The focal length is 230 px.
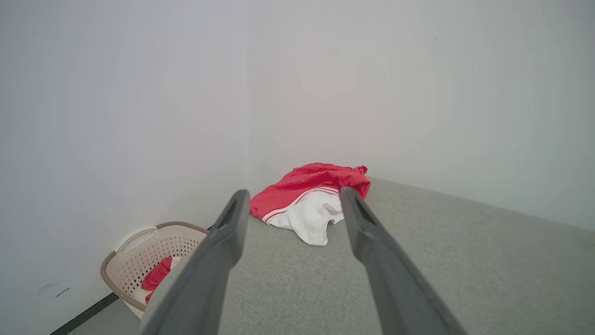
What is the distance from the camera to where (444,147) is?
61.1 cm

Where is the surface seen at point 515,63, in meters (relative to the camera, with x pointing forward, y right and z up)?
(0.496, 0.502, 0.224)

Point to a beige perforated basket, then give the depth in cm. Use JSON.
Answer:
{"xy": [139, 234], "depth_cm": 66.2}

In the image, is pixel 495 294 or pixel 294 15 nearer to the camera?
pixel 495 294

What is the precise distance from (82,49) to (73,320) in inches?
26.59

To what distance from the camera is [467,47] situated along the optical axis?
1.733ft

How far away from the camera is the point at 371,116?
674 millimetres

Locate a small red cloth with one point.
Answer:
[157, 277]

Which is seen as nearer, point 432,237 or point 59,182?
point 432,237

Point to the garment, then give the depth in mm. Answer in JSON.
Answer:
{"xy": [302, 179], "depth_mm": 498}

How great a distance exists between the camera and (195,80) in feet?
2.286

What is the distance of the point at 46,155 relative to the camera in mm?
449

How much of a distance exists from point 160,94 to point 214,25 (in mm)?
282

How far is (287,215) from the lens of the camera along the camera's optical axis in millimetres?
387

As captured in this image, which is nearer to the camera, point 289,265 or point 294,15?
point 289,265

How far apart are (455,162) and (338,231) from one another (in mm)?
454

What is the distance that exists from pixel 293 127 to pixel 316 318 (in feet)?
2.107

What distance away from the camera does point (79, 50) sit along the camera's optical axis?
1.491ft

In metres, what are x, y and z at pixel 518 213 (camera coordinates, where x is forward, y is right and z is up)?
(0.428, 0.438, -0.103)

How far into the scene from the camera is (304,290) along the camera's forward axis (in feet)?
0.890
